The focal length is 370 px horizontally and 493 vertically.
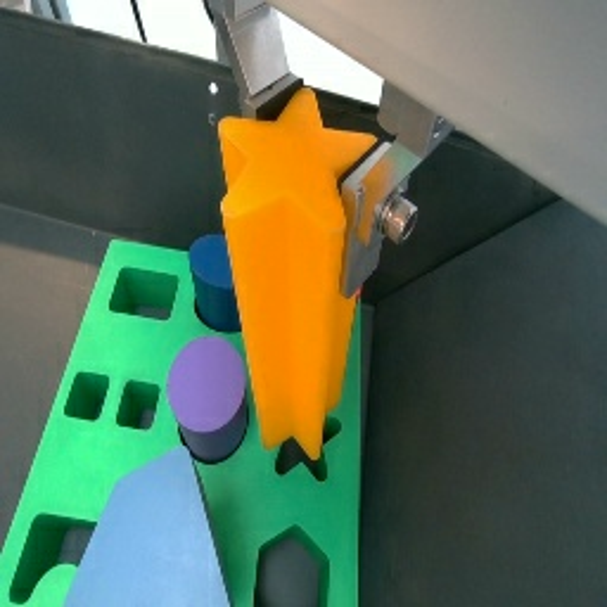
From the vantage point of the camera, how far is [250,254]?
0.124 m

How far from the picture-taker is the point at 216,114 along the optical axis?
31.6cm

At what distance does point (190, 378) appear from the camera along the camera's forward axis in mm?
237

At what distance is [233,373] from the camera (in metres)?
0.241

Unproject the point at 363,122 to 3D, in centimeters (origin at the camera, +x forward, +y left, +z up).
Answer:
(29.2, -5.3, 10.8)

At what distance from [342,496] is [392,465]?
0.188ft

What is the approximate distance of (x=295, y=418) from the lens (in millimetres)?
204

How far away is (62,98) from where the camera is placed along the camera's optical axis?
330mm

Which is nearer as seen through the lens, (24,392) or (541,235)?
(541,235)

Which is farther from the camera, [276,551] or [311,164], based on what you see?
[276,551]

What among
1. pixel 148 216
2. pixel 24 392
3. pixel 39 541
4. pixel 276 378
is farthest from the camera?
pixel 148 216

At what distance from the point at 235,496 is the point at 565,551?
0.200 meters

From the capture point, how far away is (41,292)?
1.189 feet

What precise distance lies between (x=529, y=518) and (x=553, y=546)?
0.015 meters

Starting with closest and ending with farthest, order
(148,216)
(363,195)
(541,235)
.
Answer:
(363,195)
(541,235)
(148,216)

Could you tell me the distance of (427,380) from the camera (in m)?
0.306

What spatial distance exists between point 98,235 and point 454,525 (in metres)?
0.389

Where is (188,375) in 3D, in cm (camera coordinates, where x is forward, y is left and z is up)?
(23.8, 7.0, -3.5)

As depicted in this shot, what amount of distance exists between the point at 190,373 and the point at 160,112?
0.188 m

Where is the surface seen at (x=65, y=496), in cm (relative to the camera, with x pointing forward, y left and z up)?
(24.9, 15.7, -9.9)

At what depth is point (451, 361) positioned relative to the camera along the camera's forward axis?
29.8 centimetres

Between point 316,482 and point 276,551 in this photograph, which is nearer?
point 316,482
